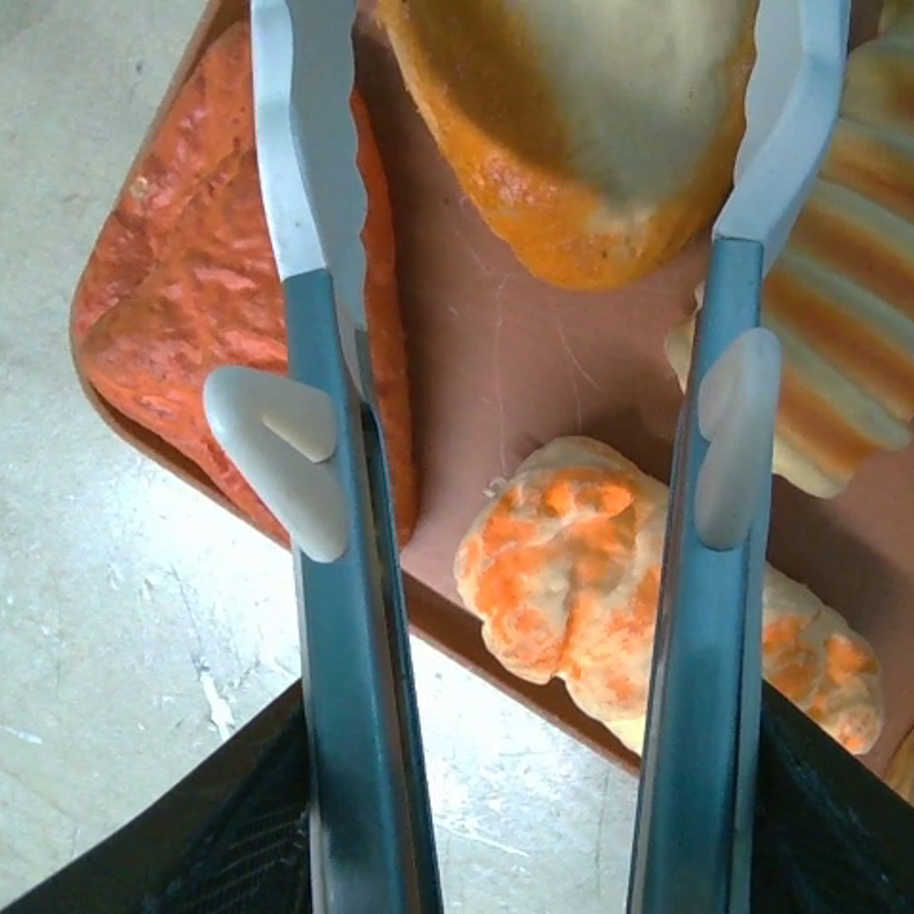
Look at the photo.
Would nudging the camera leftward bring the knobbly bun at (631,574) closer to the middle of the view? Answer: No.
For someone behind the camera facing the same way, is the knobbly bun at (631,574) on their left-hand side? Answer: No.
